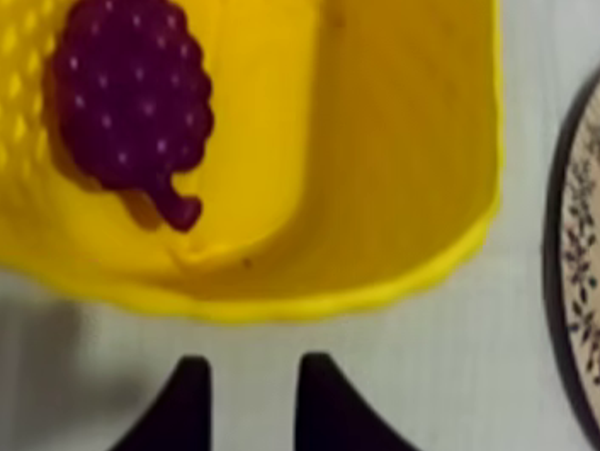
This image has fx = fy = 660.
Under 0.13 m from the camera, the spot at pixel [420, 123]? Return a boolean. false
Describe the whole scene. A yellow container holding a bumpy purple toy fruit fills much of the upper left, resting on a pale surface. At the right edge is part of a round object with a dark rim and a dark leafy pattern on a light background. Two dark gripper fingers reach in from the bottom.
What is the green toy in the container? The toy in the container is purple, not green, and looks like a bunch of grapes.
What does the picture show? A purple toy resembling a bunch of grapes sits in a yellow container on a pale surface, with a patterned round object at the right edge.
